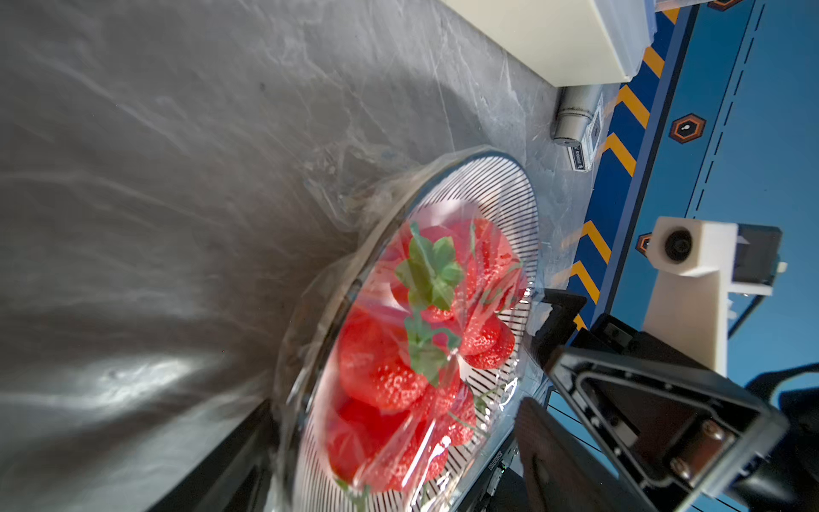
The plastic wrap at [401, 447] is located 2.1 cm from the end effector's fingertips.
